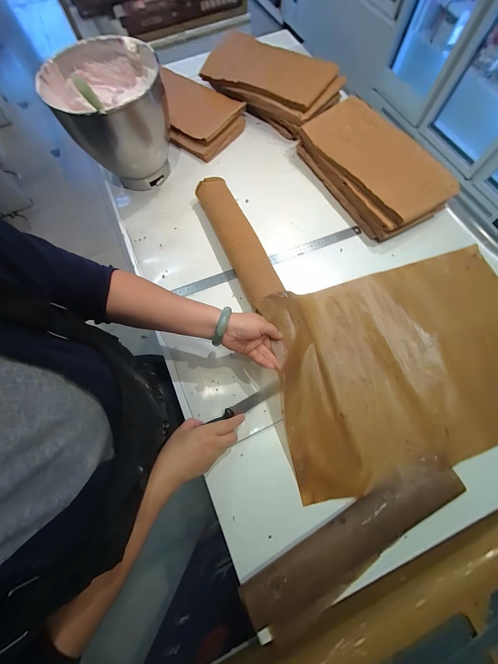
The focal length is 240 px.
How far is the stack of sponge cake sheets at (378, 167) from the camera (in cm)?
62.5
